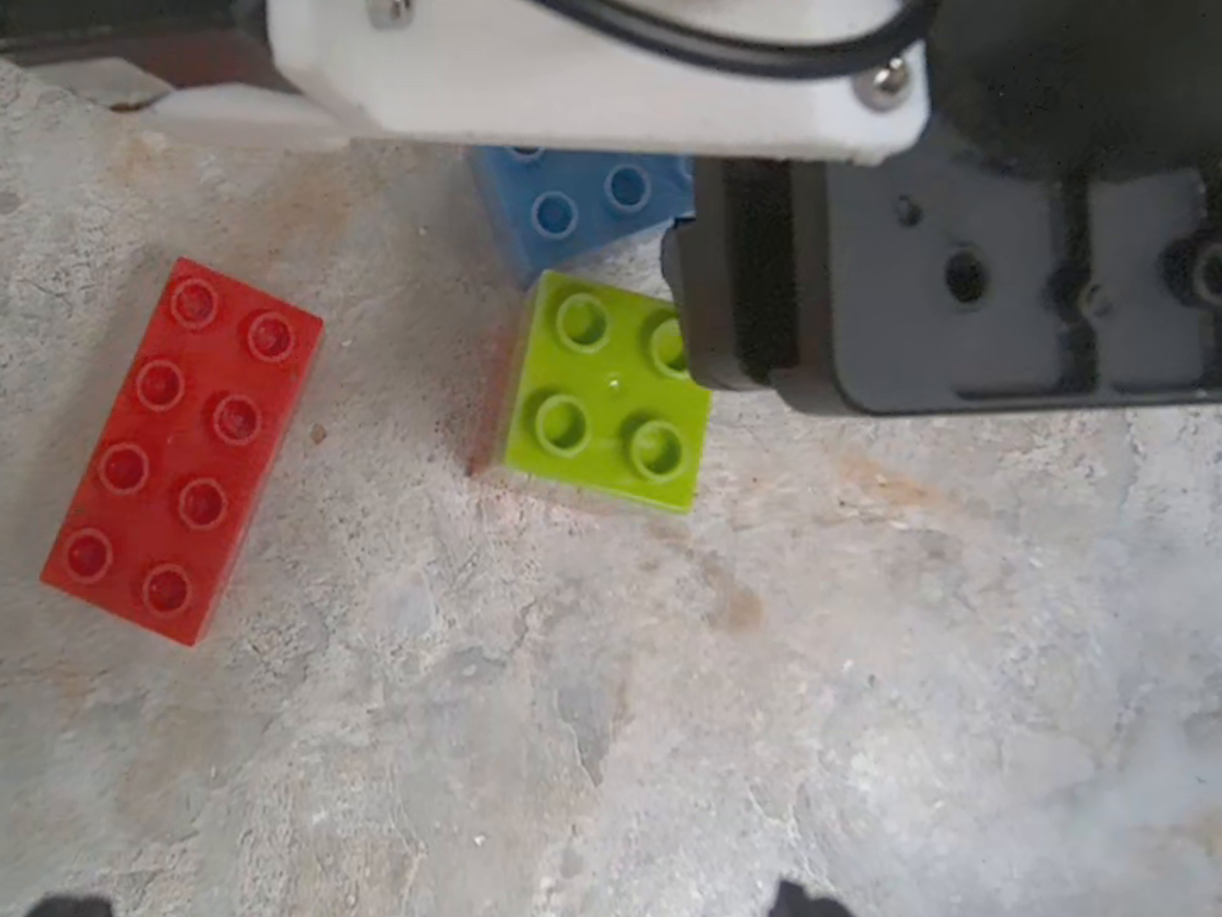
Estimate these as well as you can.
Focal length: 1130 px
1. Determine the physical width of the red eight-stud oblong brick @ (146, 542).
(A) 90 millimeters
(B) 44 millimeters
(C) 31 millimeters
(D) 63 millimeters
C
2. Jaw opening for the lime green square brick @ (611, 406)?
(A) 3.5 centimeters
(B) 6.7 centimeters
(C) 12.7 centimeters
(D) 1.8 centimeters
A
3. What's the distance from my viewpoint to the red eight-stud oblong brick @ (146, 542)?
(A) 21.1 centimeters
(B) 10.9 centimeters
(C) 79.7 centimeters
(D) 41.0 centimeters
A
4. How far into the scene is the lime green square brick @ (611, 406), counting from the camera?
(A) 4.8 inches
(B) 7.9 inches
B
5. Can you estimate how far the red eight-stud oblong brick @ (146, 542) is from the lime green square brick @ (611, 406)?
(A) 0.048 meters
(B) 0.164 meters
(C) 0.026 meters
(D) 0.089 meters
D
